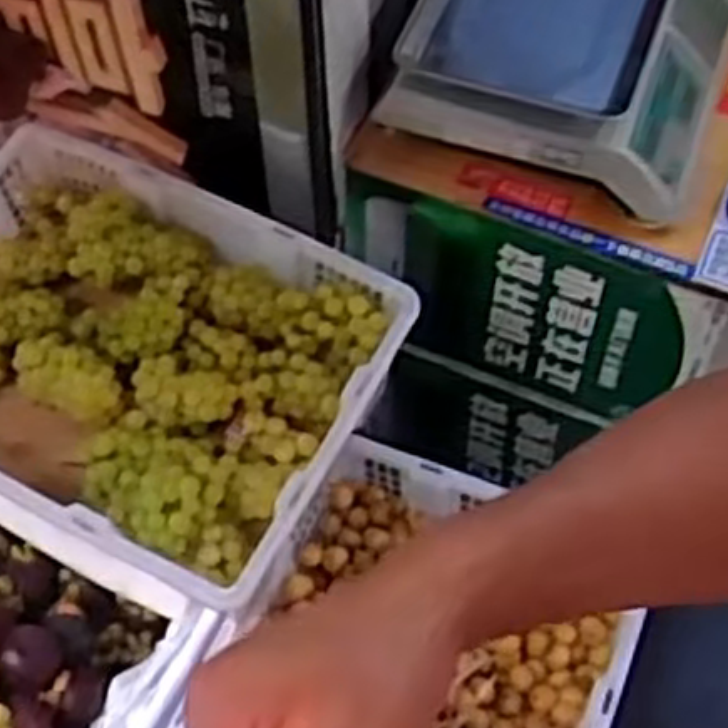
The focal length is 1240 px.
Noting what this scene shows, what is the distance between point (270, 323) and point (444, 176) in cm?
24.3

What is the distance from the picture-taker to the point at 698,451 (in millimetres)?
491

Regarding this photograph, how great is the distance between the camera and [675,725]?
1.58 meters

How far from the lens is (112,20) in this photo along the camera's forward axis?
47.46 inches

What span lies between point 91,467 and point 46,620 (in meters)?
0.20

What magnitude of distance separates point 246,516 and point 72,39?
522mm

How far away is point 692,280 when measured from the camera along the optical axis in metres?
1.23

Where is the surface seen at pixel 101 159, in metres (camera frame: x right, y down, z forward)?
(-0.285, -0.221, 1.323)

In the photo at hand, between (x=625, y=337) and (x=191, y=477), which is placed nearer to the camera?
(x=191, y=477)

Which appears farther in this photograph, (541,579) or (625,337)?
(625,337)

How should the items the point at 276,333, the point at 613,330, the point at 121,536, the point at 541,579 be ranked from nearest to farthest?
the point at 541,579 < the point at 121,536 < the point at 276,333 < the point at 613,330

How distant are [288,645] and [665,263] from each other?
92.5 cm

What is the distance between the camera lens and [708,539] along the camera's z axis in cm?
50.0

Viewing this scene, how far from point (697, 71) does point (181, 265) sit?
0.59 meters

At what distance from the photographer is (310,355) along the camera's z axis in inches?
47.39

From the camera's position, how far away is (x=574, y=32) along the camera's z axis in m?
1.30

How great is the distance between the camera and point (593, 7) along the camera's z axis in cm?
131.2

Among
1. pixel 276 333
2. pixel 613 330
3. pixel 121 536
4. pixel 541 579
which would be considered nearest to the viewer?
pixel 541 579

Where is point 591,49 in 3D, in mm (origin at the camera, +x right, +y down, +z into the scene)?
(241, -333, 1303)

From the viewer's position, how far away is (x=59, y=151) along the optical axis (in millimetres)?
1326

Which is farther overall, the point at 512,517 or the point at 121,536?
the point at 121,536

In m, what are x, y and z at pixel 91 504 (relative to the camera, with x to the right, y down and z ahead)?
(-0.249, 0.128, 1.137)

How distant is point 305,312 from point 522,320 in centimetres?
31.2
